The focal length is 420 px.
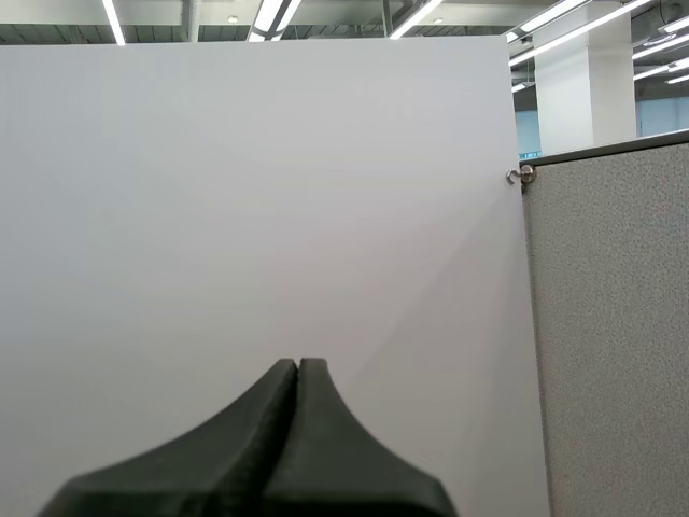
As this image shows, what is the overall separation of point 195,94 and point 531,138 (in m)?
4.938

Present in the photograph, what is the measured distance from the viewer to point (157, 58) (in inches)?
13.54

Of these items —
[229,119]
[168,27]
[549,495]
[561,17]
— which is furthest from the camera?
[561,17]

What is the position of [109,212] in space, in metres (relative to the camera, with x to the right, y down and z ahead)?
(-0.194, -0.041, 0.339)

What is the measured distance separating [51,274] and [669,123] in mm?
5669

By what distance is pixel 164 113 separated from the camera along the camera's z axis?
0.349 metres

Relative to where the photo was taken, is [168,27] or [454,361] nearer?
[454,361]

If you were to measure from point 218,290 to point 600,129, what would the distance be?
14.432 feet

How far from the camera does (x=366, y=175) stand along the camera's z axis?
16.51 inches

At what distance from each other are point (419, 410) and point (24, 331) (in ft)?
1.242

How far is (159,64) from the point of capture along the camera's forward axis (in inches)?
13.57

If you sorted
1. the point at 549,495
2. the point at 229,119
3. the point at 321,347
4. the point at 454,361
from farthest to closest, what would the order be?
the point at 549,495, the point at 454,361, the point at 321,347, the point at 229,119

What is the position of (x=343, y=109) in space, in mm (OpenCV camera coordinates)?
(-3, -150, 406)

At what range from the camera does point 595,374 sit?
0.453m

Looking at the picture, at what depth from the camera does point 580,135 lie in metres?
3.888

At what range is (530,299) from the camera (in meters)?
0.508

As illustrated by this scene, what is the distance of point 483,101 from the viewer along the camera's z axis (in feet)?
1.507

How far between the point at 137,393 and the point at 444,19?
3.782 metres

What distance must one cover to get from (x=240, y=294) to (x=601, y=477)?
1.483 feet

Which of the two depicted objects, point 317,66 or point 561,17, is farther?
point 561,17

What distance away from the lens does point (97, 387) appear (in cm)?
34.5

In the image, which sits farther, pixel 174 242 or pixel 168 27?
pixel 168 27

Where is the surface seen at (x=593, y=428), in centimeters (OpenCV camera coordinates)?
(27.9, 18.7, 46.8)
